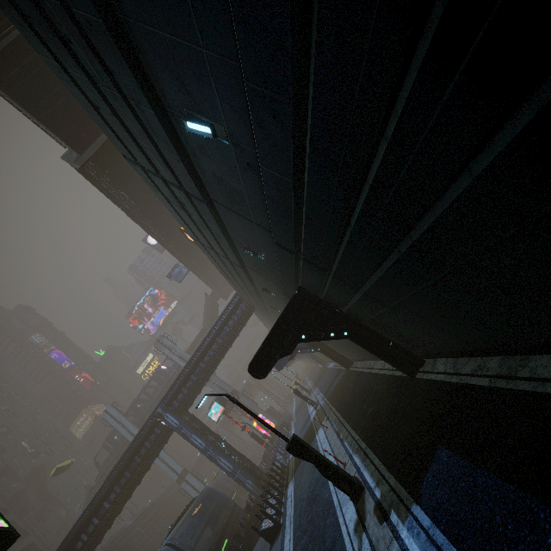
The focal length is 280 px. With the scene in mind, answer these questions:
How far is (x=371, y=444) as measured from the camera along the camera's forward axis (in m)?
9.52

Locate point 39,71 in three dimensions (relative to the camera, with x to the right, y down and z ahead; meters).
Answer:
(-14.42, -12.48, 16.81)

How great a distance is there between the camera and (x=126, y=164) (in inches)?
881

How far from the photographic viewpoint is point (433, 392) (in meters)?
7.65

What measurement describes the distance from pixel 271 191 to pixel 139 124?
142 inches

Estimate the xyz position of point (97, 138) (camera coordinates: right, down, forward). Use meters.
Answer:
(-12.63, -9.76, 19.58)

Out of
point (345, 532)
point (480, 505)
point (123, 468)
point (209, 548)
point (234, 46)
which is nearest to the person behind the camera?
point (234, 46)

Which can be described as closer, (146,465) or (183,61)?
(183,61)

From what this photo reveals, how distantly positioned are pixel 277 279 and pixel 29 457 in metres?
89.6

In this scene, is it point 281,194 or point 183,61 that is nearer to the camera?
point 183,61

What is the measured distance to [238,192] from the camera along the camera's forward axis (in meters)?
6.84

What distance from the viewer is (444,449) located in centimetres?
590

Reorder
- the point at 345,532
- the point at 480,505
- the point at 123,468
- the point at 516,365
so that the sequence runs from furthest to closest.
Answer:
the point at 123,468, the point at 345,532, the point at 516,365, the point at 480,505

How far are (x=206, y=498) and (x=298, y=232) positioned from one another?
1033 inches

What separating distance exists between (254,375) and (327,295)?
371 centimetres

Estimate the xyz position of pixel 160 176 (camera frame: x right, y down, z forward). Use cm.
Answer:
(-371, -321, 889)

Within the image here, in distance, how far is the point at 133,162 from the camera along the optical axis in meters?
9.18

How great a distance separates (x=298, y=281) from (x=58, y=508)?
93.4 metres

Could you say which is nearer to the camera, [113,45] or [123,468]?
[113,45]

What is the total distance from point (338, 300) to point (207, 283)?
42.5 m

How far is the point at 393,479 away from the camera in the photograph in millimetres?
7109

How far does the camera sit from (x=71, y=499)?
63531mm

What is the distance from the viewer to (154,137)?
20.9 feet
